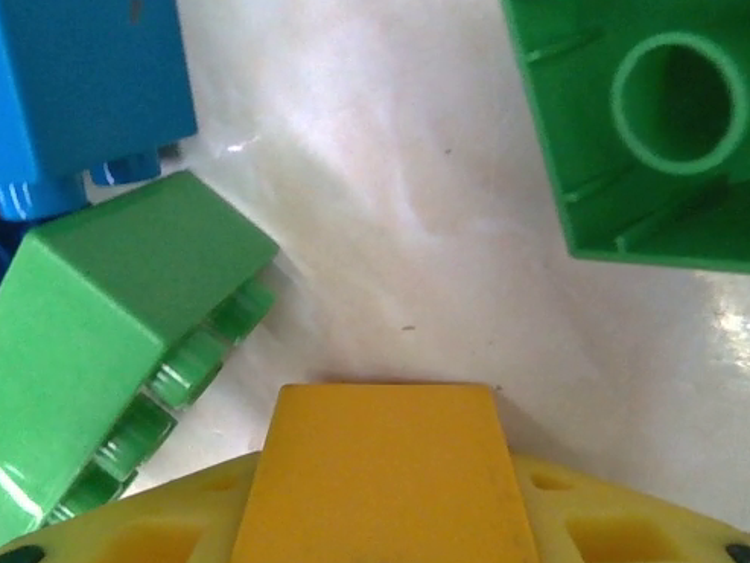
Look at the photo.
1. Is the gap between the fingertips and the yellow-orange studded plastic brick at (x=387, y=505) smaller than 13 mm? (Y/N)
N.
